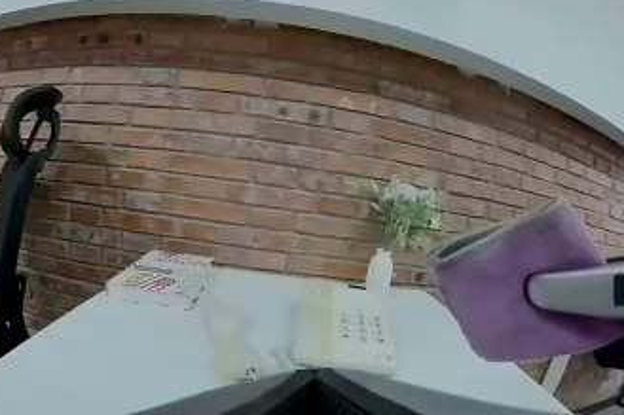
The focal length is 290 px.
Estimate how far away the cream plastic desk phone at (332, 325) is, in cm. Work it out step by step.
Actual size ~ 15.5 cm
Edge pixels: (298, 322), (390, 332)
Size in the image = sqrt((390 - 298)**2 + (332 - 322)**2) = 93 px
Depth = focal length * actual size / size in the image = 290 * 15.5 / 93 = 48.3 cm
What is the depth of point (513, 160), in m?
0.823
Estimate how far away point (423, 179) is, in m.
0.803
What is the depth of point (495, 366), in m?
0.437
